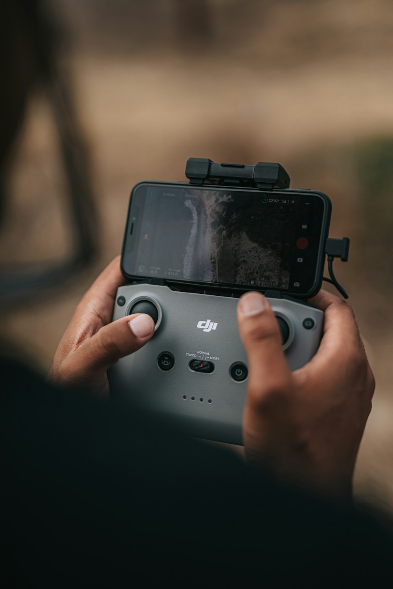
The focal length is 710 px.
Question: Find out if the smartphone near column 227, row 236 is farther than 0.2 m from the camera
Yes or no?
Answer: Yes

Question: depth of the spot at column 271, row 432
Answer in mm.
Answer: 436 mm

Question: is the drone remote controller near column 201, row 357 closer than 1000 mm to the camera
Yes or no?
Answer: Yes

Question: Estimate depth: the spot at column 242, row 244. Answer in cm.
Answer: 51.8 cm

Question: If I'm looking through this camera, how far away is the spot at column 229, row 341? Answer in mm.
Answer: 502 mm

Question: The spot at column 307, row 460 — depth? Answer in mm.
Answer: 451 mm

